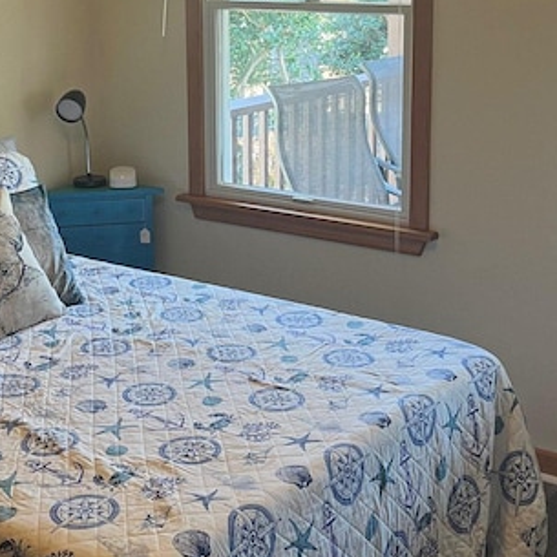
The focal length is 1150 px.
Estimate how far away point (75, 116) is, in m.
4.207
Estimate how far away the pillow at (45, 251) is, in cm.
322.3
